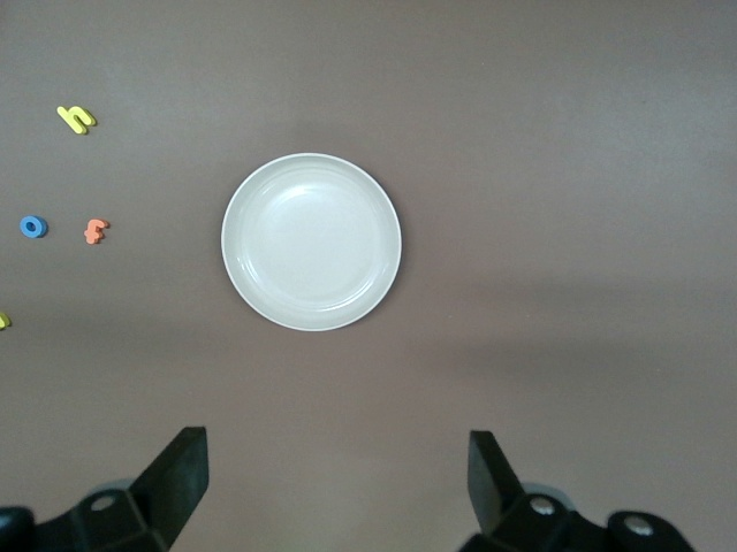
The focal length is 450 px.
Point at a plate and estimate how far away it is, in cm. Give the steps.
Pixel: (311, 238)
Edge pixels: (221, 242), (400, 242)
Size in the image = 400 - 221 = 179 px
True size ~ 19.8 cm
Distance from the camera = focal length * true size / size in the image = 450 * 19.8 / 179 = 49.8 cm
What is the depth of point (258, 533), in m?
0.601
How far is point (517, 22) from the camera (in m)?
0.463
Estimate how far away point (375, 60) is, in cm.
47.3
